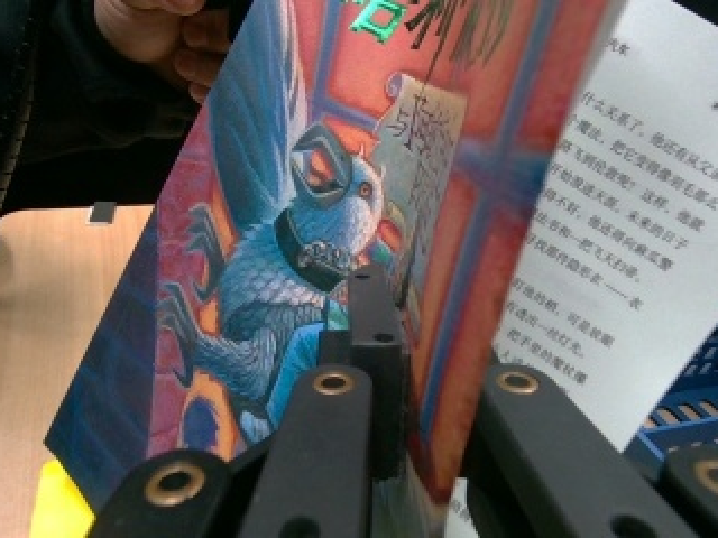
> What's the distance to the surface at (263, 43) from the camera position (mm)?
138 millimetres
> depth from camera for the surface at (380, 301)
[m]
0.094 metres
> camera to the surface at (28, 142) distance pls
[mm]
305 millimetres
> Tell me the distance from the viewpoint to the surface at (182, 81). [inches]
9.6 inches
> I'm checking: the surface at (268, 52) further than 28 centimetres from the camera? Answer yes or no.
no
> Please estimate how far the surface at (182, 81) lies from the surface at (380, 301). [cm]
20.5 centimetres
